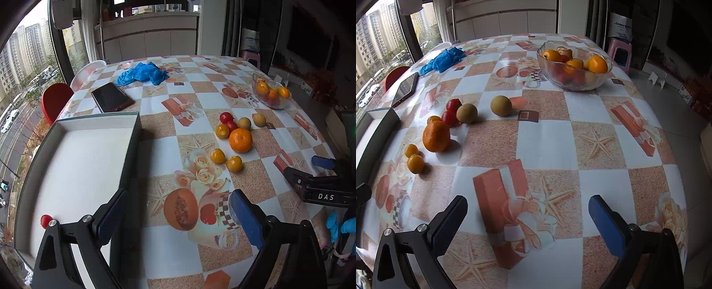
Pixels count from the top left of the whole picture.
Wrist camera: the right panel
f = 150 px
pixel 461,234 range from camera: 0.100m.
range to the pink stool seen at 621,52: 1.142m.
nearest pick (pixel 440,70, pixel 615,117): Pixel 615,117.
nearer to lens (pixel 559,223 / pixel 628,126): Pixel 559,223.
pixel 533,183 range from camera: 0.132m.
